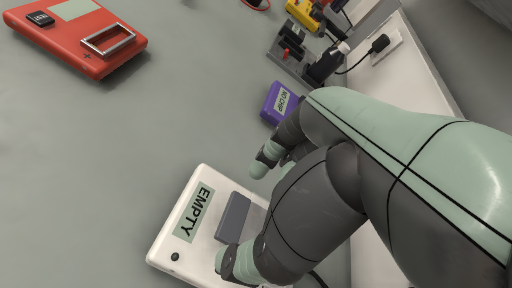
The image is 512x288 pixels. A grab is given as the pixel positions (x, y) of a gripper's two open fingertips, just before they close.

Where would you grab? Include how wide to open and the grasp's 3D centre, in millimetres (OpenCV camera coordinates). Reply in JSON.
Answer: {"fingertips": [[90, 27], [130, 54]], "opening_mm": 49, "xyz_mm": [-170, -120, 282]}

